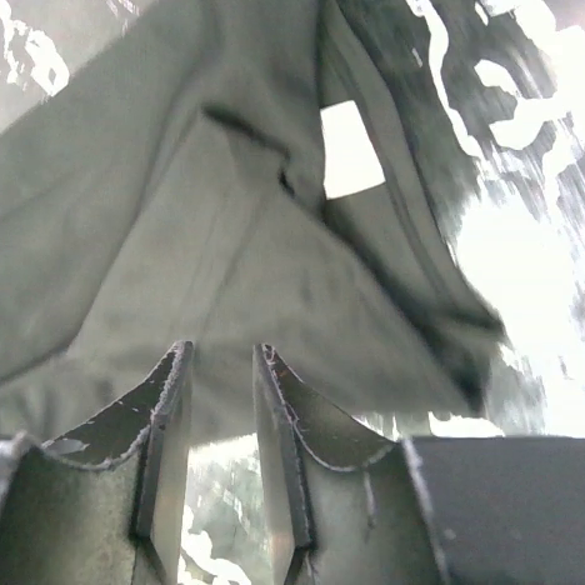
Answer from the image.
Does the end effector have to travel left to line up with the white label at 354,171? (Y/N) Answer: N
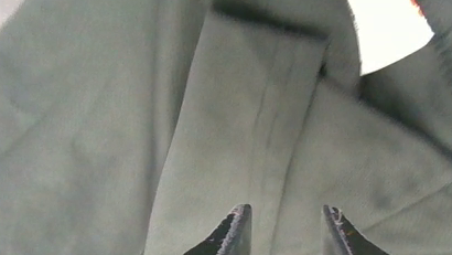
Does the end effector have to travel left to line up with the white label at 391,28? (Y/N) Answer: N
